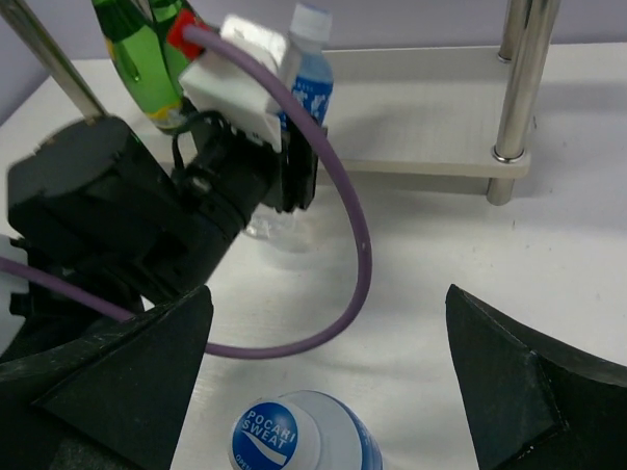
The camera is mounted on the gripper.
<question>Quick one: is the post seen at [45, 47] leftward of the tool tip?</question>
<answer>yep</answer>
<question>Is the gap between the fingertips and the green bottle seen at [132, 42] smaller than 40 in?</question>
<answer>yep</answer>
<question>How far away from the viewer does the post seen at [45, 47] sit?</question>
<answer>roughly 15.9 in</answer>
